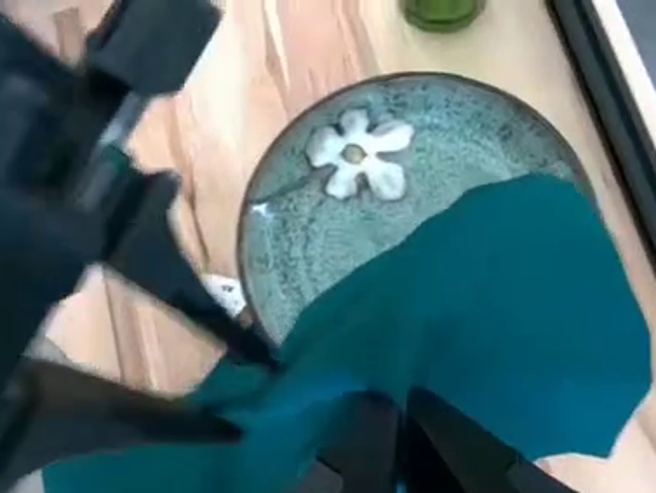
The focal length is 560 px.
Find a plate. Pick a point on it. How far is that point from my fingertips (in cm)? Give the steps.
Where the fingertips would meet: at (402, 411), depth ≈ 10.9 cm
Plate: at (484, 140), depth ≈ 35.0 cm
Ahead = object depth - fingertip depth = 35.0 - 10.9 = 24.1 cm
Right of the fingertips ≈ 7.5 cm
Down from the fingertips ≈ -12.8 cm
Total distance = √(ahead² + right² + down²) = √(24.1² + 7.5² + (-12.8)²) = 28.3 cm
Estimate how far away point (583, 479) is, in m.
0.320
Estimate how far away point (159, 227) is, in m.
0.153
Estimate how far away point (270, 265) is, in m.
0.342
